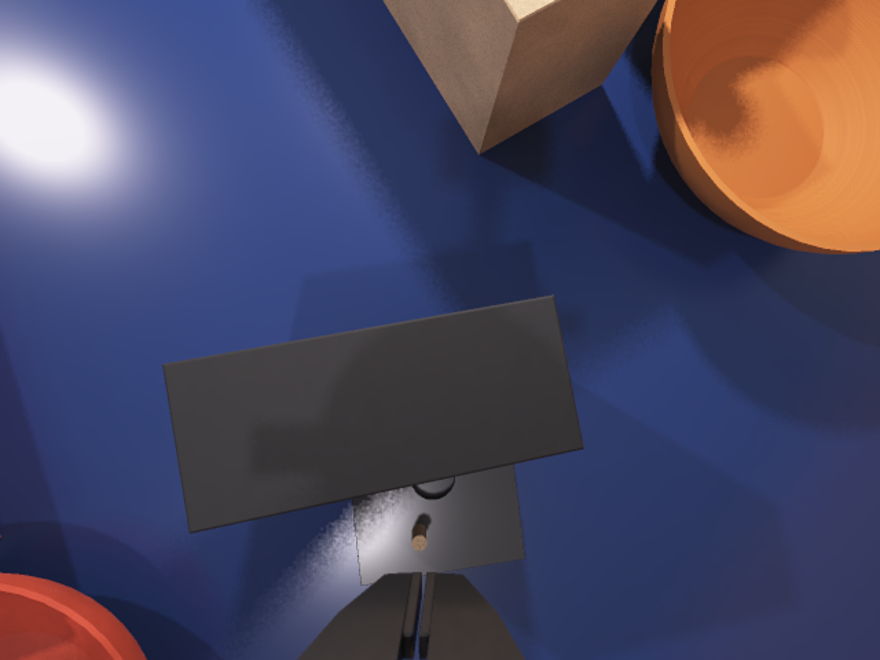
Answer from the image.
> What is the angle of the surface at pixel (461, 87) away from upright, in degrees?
Approx. 0 deg.
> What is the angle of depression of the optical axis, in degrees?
Approx. 85 deg.
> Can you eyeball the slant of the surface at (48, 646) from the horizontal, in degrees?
Approx. 0 deg.
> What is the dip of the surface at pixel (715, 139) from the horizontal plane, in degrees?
Approx. 0 deg.
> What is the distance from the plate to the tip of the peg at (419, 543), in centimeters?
Approx. 2.5 cm.
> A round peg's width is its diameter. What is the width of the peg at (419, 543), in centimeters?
Approx. 0.8 cm.
